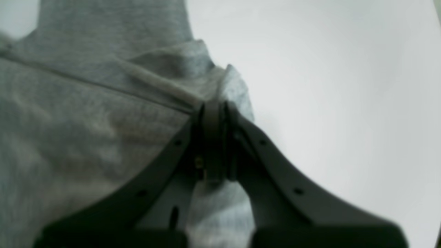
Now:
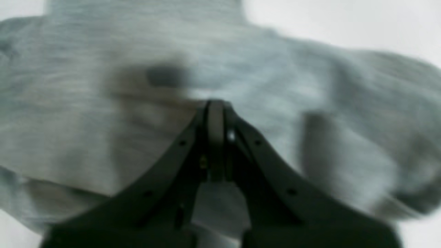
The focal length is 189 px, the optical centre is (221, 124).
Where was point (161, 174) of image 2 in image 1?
on the gripper
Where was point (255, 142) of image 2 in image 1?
on the gripper
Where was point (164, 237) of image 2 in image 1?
on the gripper
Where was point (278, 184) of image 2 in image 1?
on the gripper
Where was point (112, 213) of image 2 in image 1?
on the gripper
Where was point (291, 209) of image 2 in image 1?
on the gripper
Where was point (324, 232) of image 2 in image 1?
on the gripper
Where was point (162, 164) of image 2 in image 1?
on the gripper
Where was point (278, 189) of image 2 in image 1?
on the gripper
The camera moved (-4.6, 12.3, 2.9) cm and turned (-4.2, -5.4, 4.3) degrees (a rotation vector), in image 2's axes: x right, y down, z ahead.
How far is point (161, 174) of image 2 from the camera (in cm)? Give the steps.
Match in image 1: it moves with the camera, so can't triangulate
Estimated depth ~ 6.7 cm
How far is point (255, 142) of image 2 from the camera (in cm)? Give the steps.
Match in image 1: it moves with the camera, so can't triangulate
Estimated depth ~ 8.5 cm
